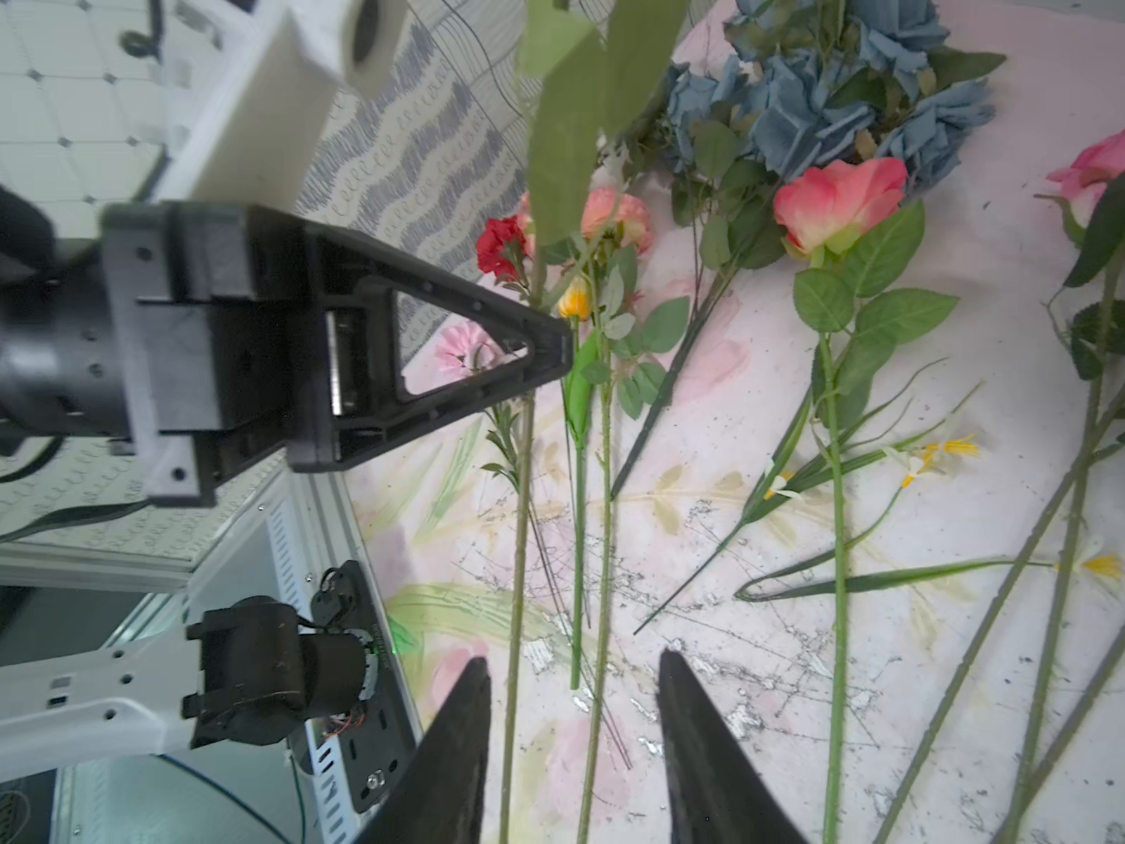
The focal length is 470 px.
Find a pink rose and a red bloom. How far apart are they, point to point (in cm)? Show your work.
Pink rose: at (839, 200), depth ~ 30.7 cm
Red bloom: at (501, 233), depth ~ 48.0 cm
Gap in the image plane ~ 24.7 cm
Depth gap = 48.0 - 30.7 = 17.3 cm
Distance = sqrt(gap in the image plane**2 + depth gap**2) = sqrt(24.7**2 + 17.3**2) = 30.2 cm
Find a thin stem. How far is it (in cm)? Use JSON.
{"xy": [1055, 505], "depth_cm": 24.0}
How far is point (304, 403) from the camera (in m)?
0.134
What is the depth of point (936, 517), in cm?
27.6
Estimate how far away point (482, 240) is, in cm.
48.7
